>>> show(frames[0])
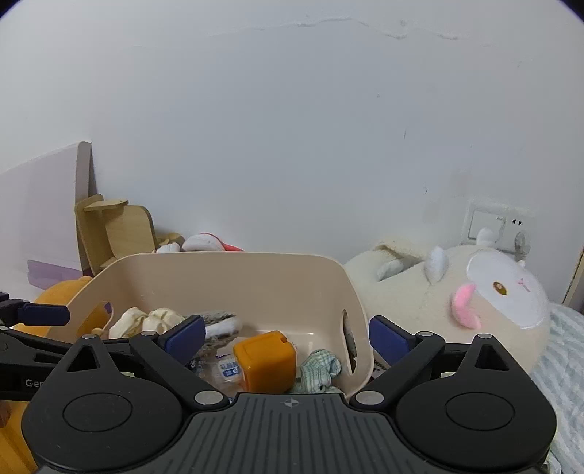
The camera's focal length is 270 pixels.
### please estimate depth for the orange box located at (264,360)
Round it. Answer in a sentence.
Seen from the camera, the orange box located at (264,360) lies at a depth of 0.23 m.

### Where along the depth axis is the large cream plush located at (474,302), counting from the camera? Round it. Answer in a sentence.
In camera coordinates, the large cream plush located at (474,302) has a depth of 0.21 m.

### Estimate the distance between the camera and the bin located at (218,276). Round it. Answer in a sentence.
In this image, the depth of the bin located at (218,276) is roughly 0.34 m.

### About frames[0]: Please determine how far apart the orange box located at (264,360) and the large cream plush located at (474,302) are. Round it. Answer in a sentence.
The vector from the orange box located at (264,360) to the large cream plush located at (474,302) has a length of 0.20 m.

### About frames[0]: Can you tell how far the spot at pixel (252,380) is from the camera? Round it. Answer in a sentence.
The distance between the lens and the spot at pixel (252,380) is 0.22 m.

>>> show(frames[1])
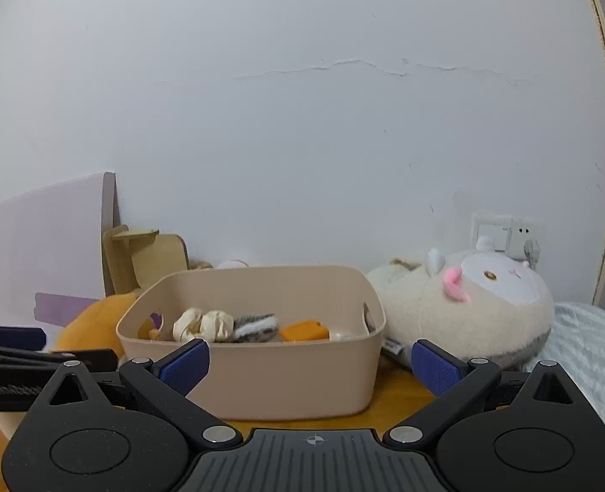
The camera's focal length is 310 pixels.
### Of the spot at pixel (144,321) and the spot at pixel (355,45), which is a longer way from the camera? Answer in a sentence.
Between the spot at pixel (144,321) and the spot at pixel (355,45), the more distant from the lens is the spot at pixel (355,45).

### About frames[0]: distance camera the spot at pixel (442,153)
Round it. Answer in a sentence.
The distance between the camera and the spot at pixel (442,153) comes out to 0.38 m.

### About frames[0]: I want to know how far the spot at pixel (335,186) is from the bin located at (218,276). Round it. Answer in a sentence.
The distance separating the spot at pixel (335,186) and the bin located at (218,276) is roughly 0.24 m.

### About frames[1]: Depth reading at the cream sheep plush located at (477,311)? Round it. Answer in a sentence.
Measured from the camera, the cream sheep plush located at (477,311) is 0.31 m away.

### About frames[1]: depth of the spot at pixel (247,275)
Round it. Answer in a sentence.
The picture puts the spot at pixel (247,275) at a depth of 0.47 m.

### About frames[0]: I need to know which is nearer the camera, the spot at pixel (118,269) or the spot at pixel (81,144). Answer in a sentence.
Looking at the spot at pixel (118,269) and the spot at pixel (81,144), the camera sits closer to the spot at pixel (118,269).

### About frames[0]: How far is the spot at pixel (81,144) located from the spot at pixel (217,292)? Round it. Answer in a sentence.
The real-world distance between the spot at pixel (81,144) and the spot at pixel (217,292) is approximately 0.49 m.

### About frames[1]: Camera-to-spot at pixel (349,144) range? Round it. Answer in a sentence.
The spot at pixel (349,144) appears at a camera distance of 0.56 m.

